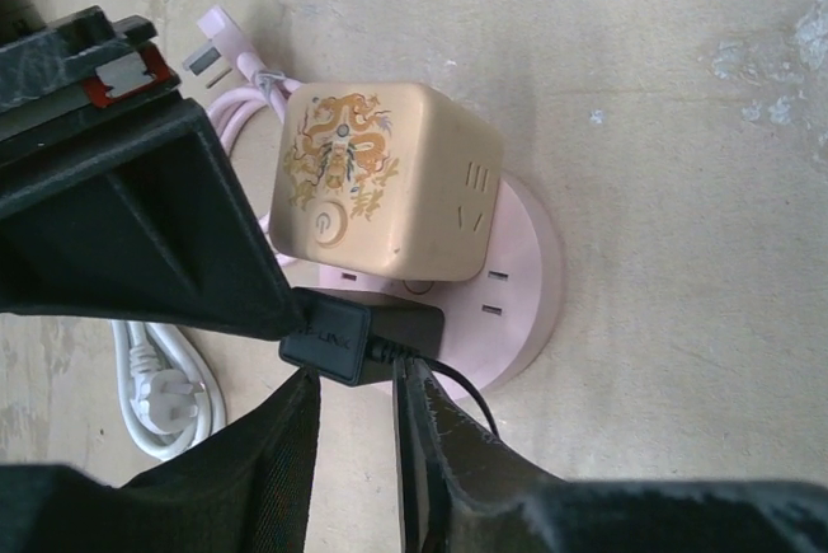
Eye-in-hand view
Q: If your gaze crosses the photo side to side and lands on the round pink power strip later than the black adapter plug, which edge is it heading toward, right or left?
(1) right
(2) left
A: 1
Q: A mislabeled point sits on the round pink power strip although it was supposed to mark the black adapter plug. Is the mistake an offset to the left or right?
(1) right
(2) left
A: 1
